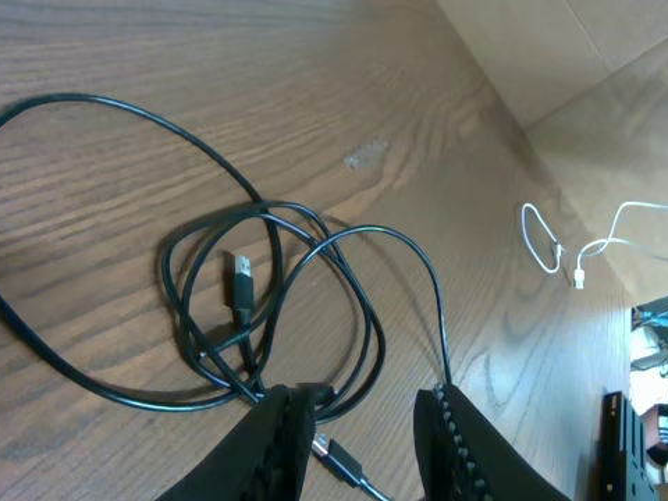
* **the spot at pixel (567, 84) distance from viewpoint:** 30 inches
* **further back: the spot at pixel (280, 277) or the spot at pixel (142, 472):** the spot at pixel (280, 277)
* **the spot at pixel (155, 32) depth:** 13 inches
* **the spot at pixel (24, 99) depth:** 10 inches
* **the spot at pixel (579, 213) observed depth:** 32 inches
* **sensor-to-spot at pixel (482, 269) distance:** 19 inches
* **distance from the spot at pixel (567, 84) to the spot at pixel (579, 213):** 9 inches
